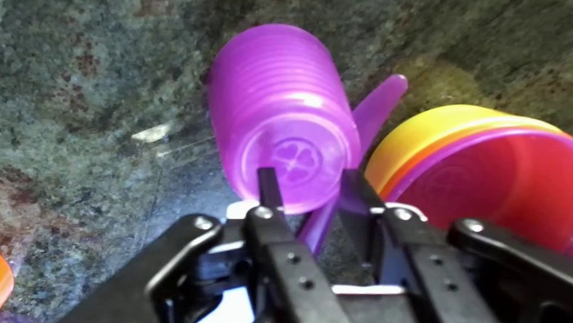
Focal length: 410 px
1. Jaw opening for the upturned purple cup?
5.8 centimeters.
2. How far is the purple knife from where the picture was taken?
25.0 centimeters.
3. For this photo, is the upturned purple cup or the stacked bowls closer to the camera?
The upturned purple cup.
